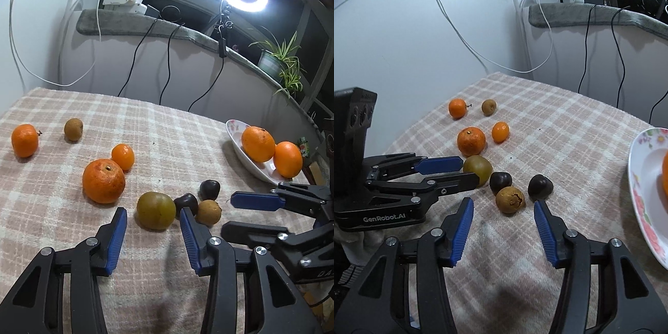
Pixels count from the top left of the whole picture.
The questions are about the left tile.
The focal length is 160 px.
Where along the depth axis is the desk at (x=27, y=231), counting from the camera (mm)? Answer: About 80 mm from the camera.
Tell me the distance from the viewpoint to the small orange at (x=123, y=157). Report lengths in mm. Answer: The small orange at (x=123, y=157) sits about 155 mm away.
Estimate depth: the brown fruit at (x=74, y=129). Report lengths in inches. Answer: Roughly 6.0 in from the viewpoint.
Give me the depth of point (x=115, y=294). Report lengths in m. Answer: Point (x=115, y=294) sits about 0.080 m away.
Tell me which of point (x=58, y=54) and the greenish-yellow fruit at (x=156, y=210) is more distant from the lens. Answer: Point (x=58, y=54).
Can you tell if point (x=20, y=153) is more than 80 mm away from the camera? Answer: yes
